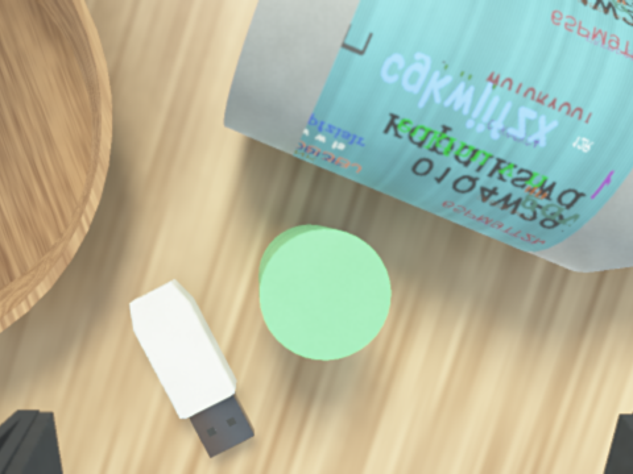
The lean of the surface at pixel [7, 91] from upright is 90°.
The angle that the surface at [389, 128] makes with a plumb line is 48°.
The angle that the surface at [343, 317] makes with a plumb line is 90°.
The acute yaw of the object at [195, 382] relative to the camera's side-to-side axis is 63°.
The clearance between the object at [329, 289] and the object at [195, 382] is 0.015 m.
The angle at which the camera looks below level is 84°.
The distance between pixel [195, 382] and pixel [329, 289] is 0.044 m.
